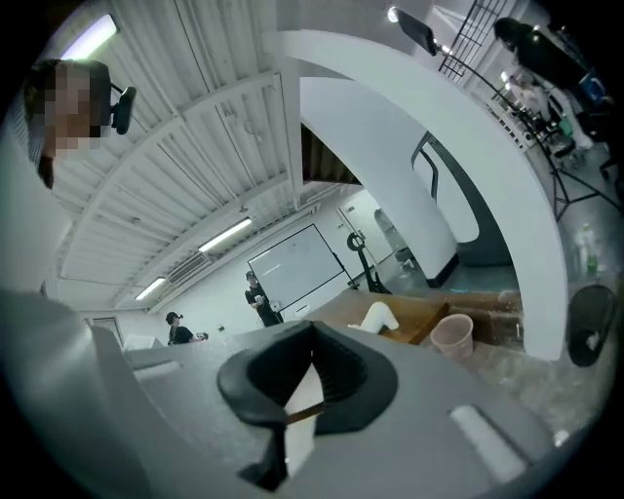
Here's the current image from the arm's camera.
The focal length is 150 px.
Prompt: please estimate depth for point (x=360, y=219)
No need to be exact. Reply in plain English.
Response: Point (x=360, y=219) sits about 4.3 meters away.

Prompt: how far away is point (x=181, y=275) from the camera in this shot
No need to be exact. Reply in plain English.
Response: It's 3.0 meters away.

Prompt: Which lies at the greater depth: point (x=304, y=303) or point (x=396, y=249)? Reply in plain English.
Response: Point (x=304, y=303), by depth.

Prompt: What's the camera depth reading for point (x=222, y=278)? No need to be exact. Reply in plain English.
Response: 3.7 meters or so.

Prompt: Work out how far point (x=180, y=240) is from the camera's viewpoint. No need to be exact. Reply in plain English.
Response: About 2.2 meters from the camera.

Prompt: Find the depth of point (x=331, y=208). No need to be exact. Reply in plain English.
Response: Point (x=331, y=208) sits about 4.4 meters away.

